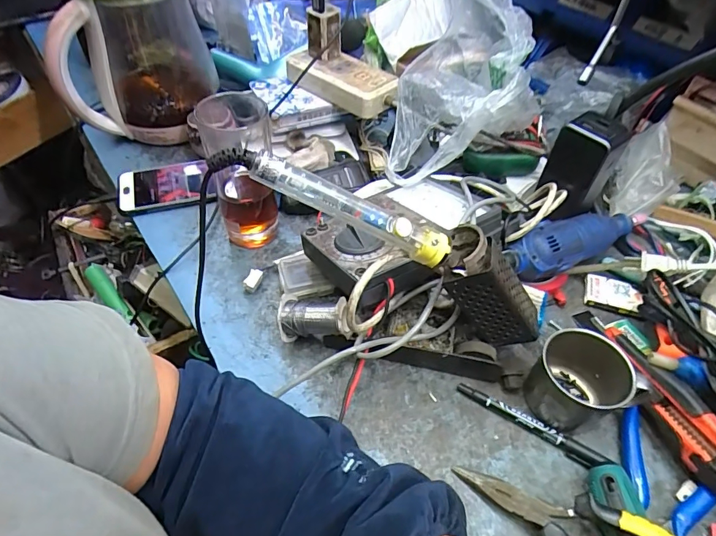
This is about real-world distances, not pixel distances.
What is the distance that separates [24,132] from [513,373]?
3.390 feet

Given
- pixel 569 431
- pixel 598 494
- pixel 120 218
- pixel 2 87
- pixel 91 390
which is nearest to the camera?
pixel 91 390

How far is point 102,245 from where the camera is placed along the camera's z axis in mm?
603

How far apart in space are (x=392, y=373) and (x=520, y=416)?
11.4cm

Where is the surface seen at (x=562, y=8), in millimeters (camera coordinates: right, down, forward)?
(287, -365, 622)

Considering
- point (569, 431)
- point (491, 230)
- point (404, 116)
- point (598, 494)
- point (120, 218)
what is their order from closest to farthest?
1. point (598, 494)
2. point (569, 431)
3. point (491, 230)
4. point (404, 116)
5. point (120, 218)

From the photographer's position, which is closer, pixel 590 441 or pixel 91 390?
pixel 91 390

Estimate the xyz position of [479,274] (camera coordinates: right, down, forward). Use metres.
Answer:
(0.086, 0.004, 0.315)

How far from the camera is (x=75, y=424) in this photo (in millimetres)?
222

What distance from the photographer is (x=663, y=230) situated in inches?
20.41

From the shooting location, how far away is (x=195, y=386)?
30.0 cm

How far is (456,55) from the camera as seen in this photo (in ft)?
1.812

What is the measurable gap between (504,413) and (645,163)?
35.8cm

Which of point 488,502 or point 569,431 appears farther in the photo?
point 569,431

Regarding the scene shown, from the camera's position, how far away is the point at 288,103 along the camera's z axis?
0.535 meters

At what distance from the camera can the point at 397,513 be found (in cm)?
23.8

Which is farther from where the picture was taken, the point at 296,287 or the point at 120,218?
the point at 120,218

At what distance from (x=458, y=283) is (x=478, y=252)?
0.032 metres

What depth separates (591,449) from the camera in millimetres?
361

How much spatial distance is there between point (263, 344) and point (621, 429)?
322 millimetres

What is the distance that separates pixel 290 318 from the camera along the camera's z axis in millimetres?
395

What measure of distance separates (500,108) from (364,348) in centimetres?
25.5

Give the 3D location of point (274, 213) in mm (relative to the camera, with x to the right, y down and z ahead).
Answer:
(-97, -64, 514)
